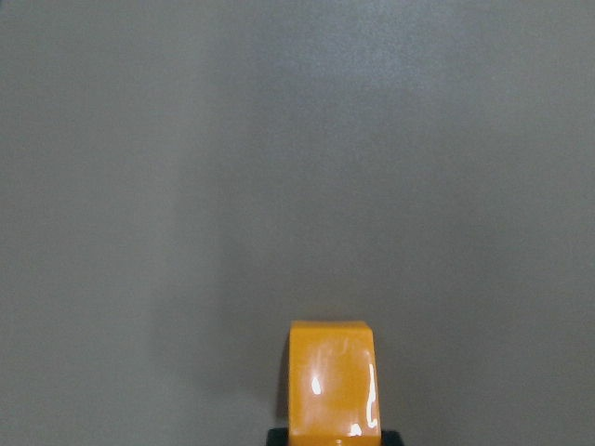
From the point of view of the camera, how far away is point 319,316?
0.18 meters

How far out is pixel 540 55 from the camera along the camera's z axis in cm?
19.3

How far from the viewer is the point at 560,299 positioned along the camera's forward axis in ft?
0.60

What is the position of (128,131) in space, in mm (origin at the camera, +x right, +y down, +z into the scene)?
(-76, -40, 193)

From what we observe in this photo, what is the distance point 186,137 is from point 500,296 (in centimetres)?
15.4

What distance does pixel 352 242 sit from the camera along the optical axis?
188 mm

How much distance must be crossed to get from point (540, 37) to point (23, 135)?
0.24 meters

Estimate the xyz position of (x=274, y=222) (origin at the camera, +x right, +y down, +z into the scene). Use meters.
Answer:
(-0.011, 0.000, 0.189)

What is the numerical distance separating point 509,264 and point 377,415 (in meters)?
0.09

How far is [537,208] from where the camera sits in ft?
0.61

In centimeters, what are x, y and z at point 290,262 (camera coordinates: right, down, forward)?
(-0.4, 1.8, 18.7)

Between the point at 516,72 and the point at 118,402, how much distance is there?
227 millimetres

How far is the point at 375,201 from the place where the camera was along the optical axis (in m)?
0.19

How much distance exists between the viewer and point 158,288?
0.614 ft

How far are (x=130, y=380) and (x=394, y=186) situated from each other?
142 mm

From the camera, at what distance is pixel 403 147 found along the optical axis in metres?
0.19

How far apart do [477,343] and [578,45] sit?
0.14 metres

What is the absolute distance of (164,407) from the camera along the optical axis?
0.602ft
